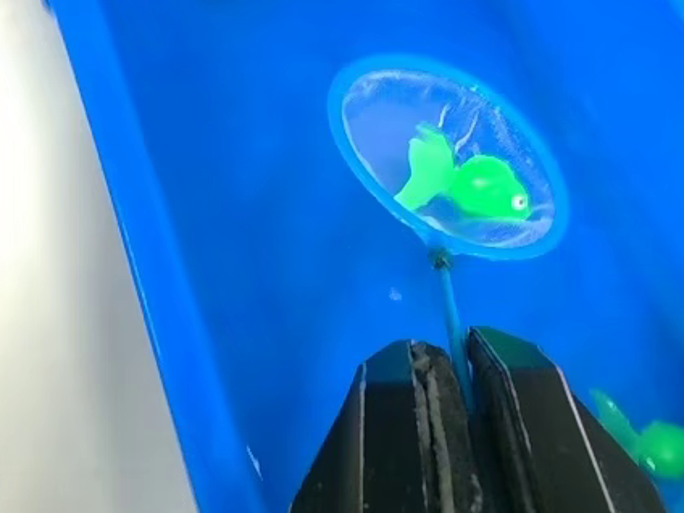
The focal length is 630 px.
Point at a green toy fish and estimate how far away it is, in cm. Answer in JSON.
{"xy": [486, 189], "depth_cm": 17.9}
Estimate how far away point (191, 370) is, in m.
0.114
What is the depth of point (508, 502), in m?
0.064
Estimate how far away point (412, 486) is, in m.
0.060
